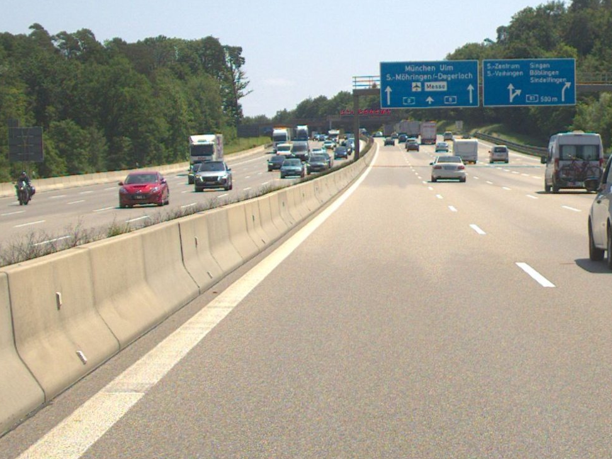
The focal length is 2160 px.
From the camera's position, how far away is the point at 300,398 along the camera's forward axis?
45.0ft

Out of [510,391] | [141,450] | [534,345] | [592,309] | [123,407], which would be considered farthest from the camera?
[592,309]

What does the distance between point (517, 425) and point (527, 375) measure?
2681 mm

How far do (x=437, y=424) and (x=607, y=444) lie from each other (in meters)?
1.27

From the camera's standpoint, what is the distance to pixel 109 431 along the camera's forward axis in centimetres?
1207

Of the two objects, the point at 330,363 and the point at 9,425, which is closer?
the point at 9,425

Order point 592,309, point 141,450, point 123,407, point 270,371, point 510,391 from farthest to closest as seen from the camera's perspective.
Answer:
point 592,309
point 270,371
point 510,391
point 123,407
point 141,450

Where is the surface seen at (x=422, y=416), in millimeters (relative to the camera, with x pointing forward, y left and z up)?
(12836, -695, -1105)

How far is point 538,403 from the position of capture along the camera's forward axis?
44.4 feet

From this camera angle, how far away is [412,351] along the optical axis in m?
17.2

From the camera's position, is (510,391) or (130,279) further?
(130,279)

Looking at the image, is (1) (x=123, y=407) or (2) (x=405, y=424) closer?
(2) (x=405, y=424)

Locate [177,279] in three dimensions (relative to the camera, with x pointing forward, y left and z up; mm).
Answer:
(21149, 1252, -488)

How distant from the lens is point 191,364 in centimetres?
1585

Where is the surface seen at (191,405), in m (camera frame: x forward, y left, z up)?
(13.29, 0.70, -1.07)

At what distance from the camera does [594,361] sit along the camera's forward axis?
53.8 feet

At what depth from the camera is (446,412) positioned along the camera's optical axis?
42.9 ft

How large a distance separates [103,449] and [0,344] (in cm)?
127

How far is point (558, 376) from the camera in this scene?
15.2 meters

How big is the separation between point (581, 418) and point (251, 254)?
17.1 metres

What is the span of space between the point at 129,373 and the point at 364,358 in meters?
2.12

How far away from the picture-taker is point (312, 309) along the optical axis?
21.5 meters

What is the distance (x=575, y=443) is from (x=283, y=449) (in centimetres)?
165
